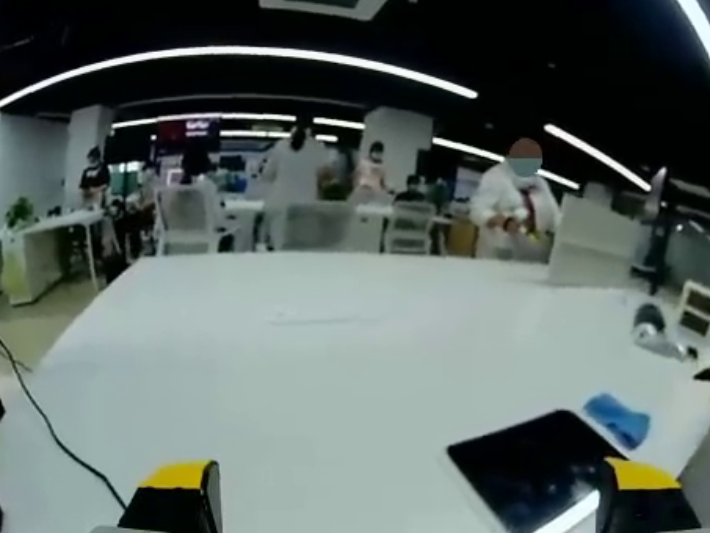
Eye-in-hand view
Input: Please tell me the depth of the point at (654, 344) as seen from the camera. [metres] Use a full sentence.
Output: The estimated depth of the point at (654, 344) from the camera is 0.614 m.
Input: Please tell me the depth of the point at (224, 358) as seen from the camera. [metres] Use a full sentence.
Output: The estimated depth of the point at (224, 358) from the camera is 0.492 m.
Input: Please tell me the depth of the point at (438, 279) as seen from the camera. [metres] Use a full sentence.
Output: The estimated depth of the point at (438, 279) from the camera is 1.071 m.
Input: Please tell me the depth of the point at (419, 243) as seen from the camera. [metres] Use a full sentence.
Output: The estimated depth of the point at (419, 243) from the camera is 3.485 m.
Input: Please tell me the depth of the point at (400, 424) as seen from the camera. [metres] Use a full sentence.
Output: The estimated depth of the point at (400, 424) from the camera is 0.374 m.
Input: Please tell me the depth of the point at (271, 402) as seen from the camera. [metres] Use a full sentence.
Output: The estimated depth of the point at (271, 402) from the camera is 0.399 m.
